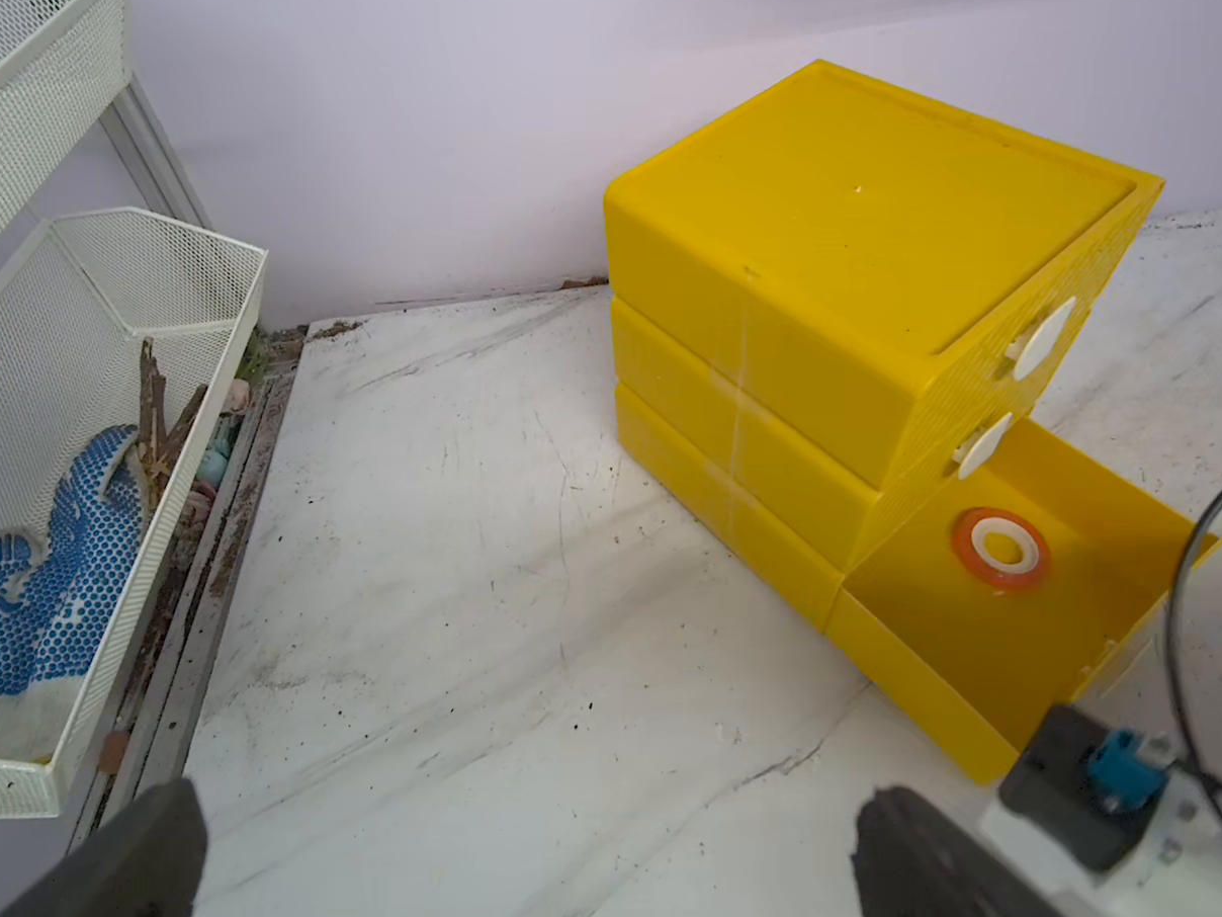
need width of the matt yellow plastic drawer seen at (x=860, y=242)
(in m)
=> About 0.221m.
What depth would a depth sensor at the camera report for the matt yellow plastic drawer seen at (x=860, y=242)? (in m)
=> About 0.332m.
